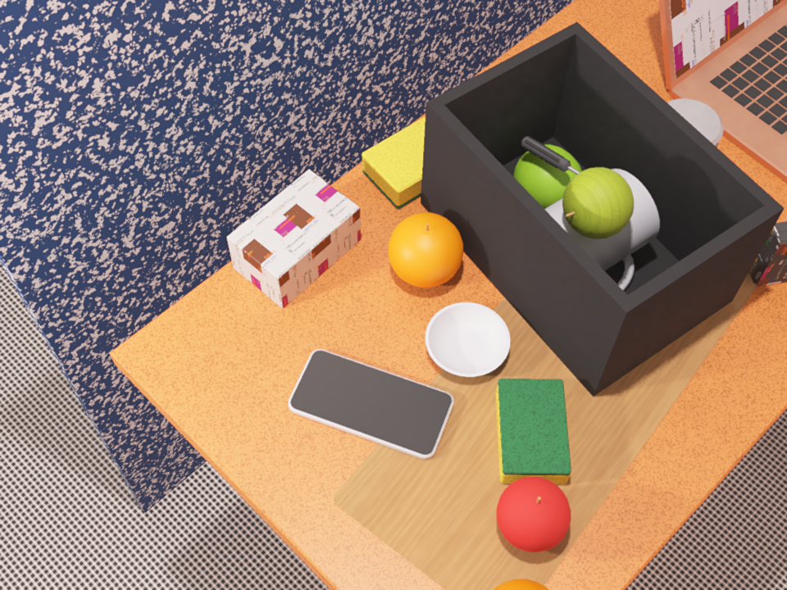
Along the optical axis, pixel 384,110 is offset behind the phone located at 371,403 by 54.2 cm.
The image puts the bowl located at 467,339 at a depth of 109.3 cm.
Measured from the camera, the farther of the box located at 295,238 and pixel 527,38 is pixel 527,38.
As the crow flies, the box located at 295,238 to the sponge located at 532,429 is 31.5 cm.
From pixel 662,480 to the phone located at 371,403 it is 29.6 cm.
